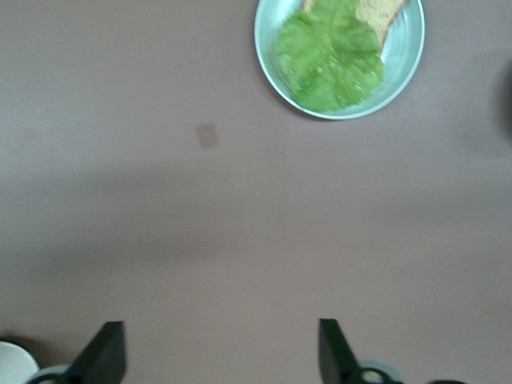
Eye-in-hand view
Tell me the distance from the viewpoint to the pale green plate seen at <409, 56>. Answer in inches. -> About 18.0 inches
right of the claw: the pale green plate seen at <409, 56>? -> Yep
Is moving up or moving down in the wrist cam view what aims the gripper at the pale green plate seen at <409, 56>? -> Up
